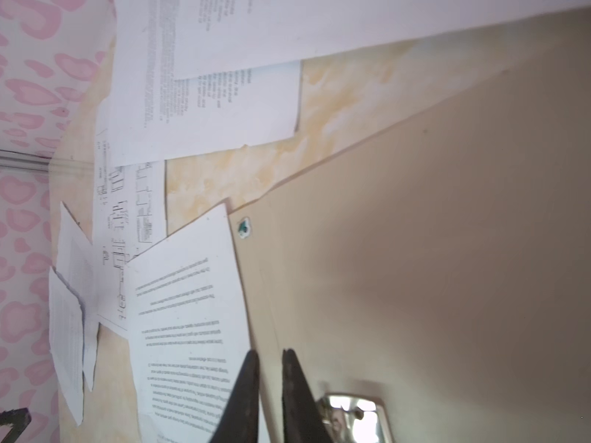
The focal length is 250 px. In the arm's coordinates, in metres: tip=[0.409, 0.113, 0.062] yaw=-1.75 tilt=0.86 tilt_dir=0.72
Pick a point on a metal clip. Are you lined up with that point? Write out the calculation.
Metal clip: at (353, 416)
Going straight down, the gripper lands at: (326, 327)
Error right in the picture ≈ 0.014 m
Error up in the picture ≈ -0.037 m
Picture right, in the arm's axes = (cos(yaw), sin(yaw)) = (cos(-1.75), sin(-1.75)) = (-0.178, -0.984)
Picture up, in the arm's axes = (-sin(yaw), cos(yaw)) = (0.984, -0.178)
Move = error right × picture right + error up × picture up = 0.014 × (-0.178, -0.984) + (-0.037) × (0.984, -0.178) = (-0.039, -0.007) m
New position = tip + move = (0.409, 0.113) + (-0.039, -0.007) = (0.370, 0.106) m
Distance to move = √((-0.039)² + (-0.007)²) = 0.040 m
Lined up (within 0.02 m)? 0.040 ≥ 0.02, so no
